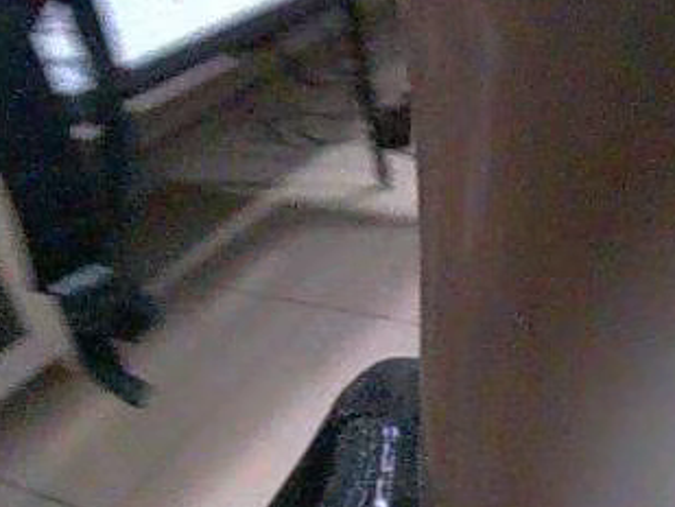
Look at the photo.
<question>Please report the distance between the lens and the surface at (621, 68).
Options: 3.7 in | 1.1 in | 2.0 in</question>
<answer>2.0 in</answer>
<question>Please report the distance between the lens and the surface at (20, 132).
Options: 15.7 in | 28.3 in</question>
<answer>15.7 in</answer>
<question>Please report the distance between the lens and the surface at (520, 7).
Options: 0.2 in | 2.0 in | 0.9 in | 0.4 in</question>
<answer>2.0 in</answer>
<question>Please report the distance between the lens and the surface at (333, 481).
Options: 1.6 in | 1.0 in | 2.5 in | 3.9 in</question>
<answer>2.5 in</answer>
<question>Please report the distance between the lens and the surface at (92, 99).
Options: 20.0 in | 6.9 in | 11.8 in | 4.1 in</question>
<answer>20.0 in</answer>
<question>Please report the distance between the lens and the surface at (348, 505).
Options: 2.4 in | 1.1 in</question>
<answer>2.4 in</answer>
